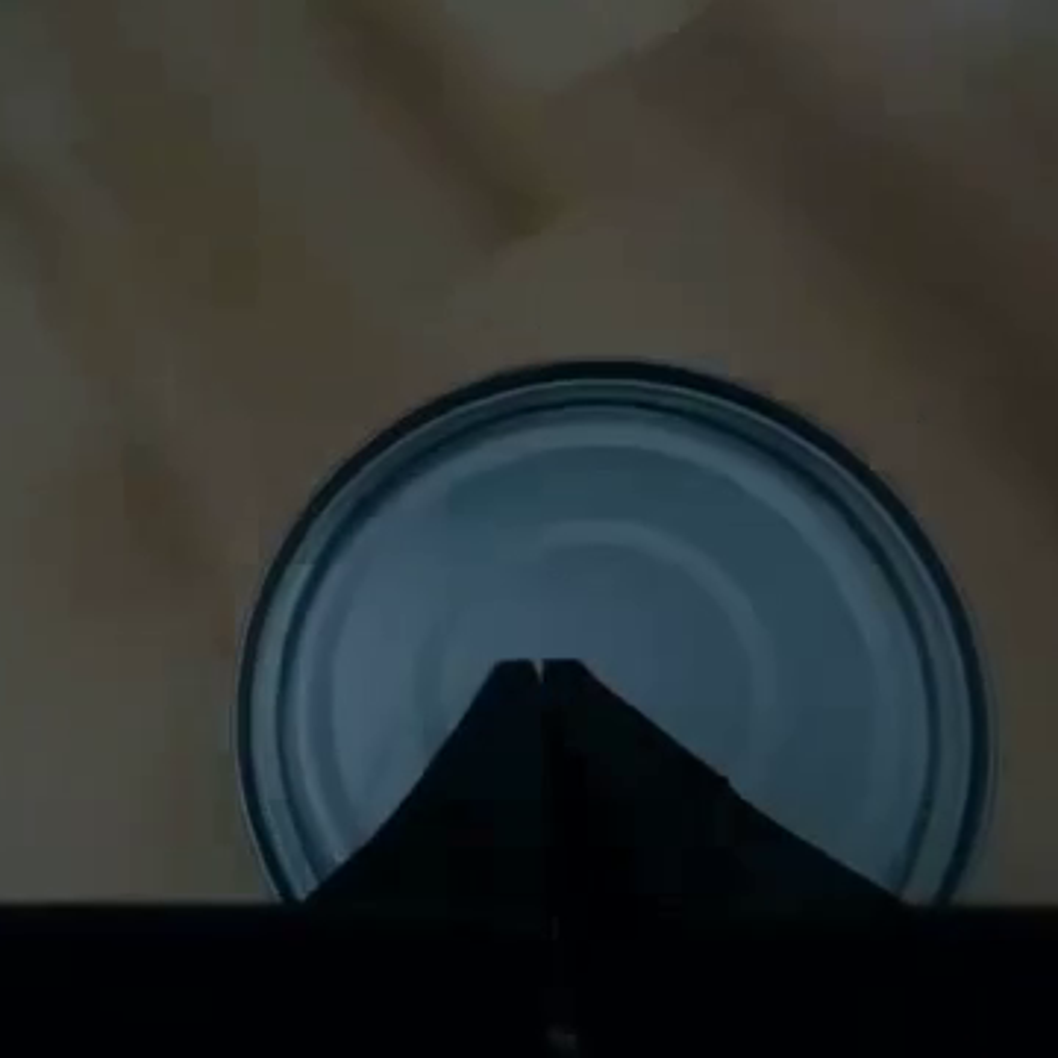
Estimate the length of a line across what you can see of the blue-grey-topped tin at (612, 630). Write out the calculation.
Actual size ≈ 10.3 cm
Edges: (248, 629), (968, 632)
Size in pixels = √((968 − 248)² + (632 − 629)²) = 720 px
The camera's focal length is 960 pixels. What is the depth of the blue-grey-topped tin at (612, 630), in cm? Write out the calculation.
Depth = focal length × actual size / size in pixels = 960 × 10.3 / 720 = 13.7 cm
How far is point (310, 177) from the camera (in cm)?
17.4
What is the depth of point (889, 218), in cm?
15.5
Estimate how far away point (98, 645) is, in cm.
14.7
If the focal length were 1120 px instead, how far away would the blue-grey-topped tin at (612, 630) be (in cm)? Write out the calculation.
Depth = focal length × actual size / size in pixels = 1120 × 10.3 / 720 = 16.0 cm
